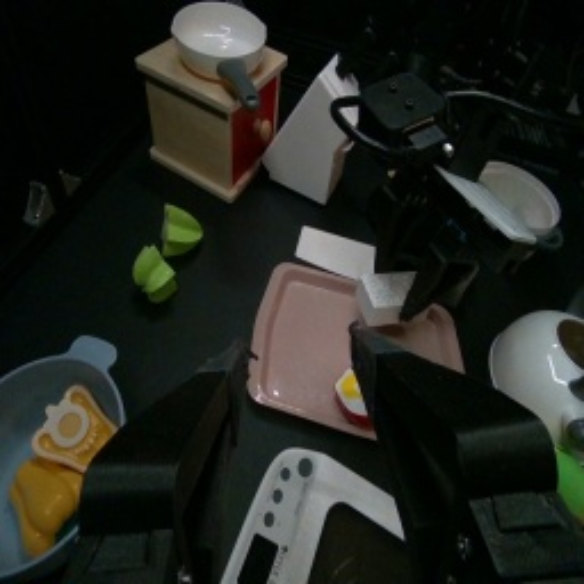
Comparing how far pixel (528, 452) and pixel (425, 532) are from the camera, the nearer is pixel (528, 452).
From where the picture was taken, pixel (505, 452) is about 72mm away.
The camera's distance to pixel (505, 480) comes out to 72mm.
The z-distance from the camera to pixel (475, 489) is 71mm.
The scene depth at pixel (482, 477) is 71mm.
In the real scene, pixel (505, 480) and pixel (507, 468) are separated by 2mm, point to point.
